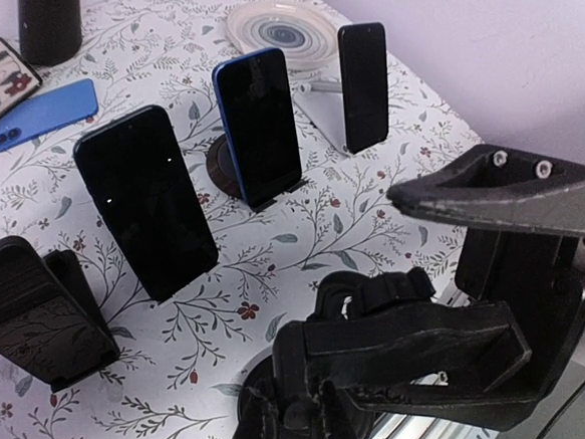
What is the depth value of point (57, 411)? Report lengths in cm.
21.5 cm

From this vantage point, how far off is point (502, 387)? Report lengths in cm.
10.7 cm

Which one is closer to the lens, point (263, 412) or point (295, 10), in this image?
Point (263, 412)

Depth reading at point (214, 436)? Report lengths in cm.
24.3 cm

